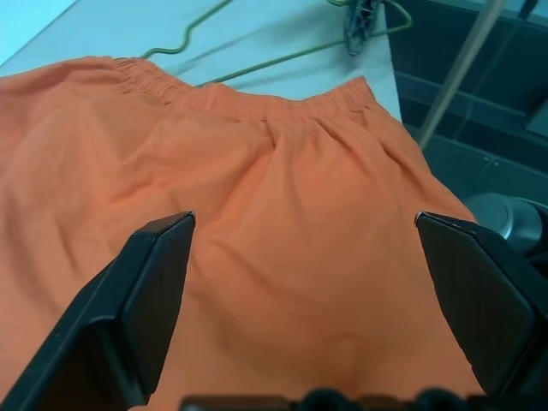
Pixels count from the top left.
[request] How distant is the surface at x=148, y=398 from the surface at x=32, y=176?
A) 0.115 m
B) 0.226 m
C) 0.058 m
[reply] B
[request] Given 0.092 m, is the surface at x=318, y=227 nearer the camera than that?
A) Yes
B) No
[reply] B
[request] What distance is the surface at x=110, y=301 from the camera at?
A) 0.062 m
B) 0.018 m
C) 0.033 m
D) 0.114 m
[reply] A
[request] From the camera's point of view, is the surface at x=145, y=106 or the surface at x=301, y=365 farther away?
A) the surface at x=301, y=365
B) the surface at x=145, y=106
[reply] B
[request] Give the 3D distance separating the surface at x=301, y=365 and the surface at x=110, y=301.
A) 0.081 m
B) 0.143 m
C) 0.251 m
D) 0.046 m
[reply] B
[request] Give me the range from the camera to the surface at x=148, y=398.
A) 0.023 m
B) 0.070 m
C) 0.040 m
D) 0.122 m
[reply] B
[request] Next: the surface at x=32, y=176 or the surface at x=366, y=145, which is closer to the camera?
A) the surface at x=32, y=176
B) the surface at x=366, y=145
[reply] A
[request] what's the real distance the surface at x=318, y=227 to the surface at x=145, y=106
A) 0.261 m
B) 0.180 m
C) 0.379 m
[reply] B
